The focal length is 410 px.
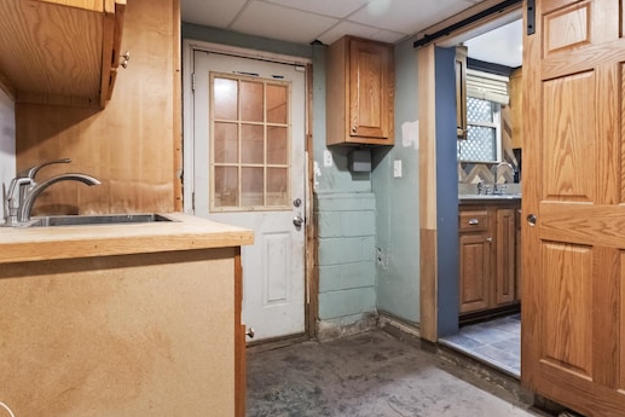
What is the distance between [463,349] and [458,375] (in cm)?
17

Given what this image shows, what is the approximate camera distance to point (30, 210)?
167 centimetres

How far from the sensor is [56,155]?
1.83 meters

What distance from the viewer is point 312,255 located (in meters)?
3.14

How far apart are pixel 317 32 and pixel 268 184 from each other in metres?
1.12

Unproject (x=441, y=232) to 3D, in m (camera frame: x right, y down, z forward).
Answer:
(0.87, 0.16, 2.70)

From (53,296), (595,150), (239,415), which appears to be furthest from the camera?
(595,150)

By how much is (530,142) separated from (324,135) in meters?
1.55

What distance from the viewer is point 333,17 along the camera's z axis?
259 cm

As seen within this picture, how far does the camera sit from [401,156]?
9.83 ft

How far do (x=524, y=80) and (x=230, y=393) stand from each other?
1936mm

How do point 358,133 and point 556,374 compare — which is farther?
point 358,133

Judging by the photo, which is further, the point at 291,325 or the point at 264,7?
the point at 291,325

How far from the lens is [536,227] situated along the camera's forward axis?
77.0 inches

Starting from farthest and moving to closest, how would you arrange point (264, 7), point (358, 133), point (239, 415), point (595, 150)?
point (358, 133), point (264, 7), point (595, 150), point (239, 415)

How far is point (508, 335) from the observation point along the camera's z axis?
9.19 ft

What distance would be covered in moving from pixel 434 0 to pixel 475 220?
152 centimetres

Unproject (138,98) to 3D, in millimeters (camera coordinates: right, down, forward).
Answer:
(-800, -510, 1966)

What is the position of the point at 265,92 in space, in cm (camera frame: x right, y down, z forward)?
(-33, -84, 301)

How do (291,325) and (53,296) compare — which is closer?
(53,296)

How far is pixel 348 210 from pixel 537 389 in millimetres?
1727

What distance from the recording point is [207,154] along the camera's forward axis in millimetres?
2830

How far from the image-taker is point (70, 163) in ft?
6.08
